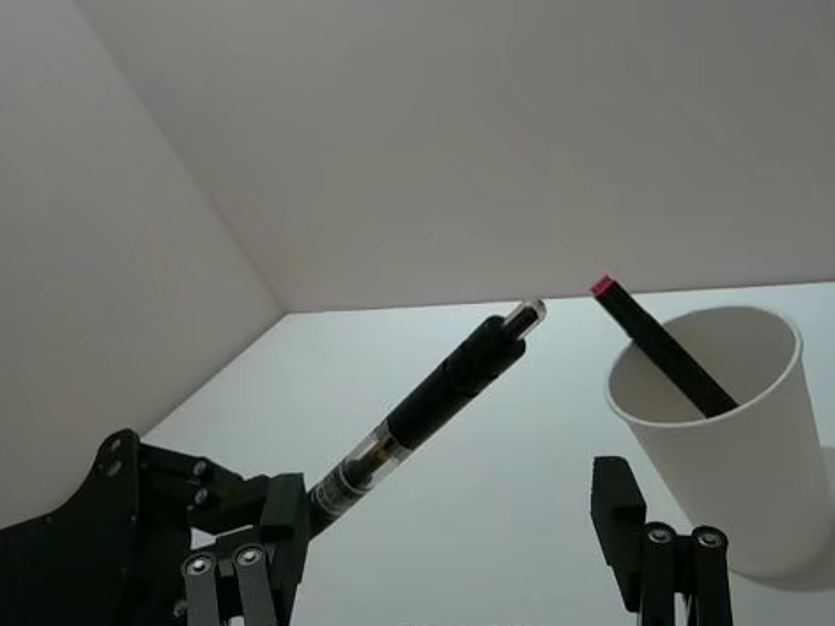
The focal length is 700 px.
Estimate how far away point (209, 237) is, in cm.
94.6
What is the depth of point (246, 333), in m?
0.978
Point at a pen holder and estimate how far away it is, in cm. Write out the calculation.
Position in the image: (745, 474)
Opposite edges: (650, 459), (814, 429)
Size in pixels = sqrt((814 - 650)^2 + (459 - 429)^2) = 167 px
Actual size: about 7.2 cm
Distance from the camera = focal length * actual size / size in pixels = 700 * 7.2 / 167 = 30.2 cm
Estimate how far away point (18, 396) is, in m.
0.799
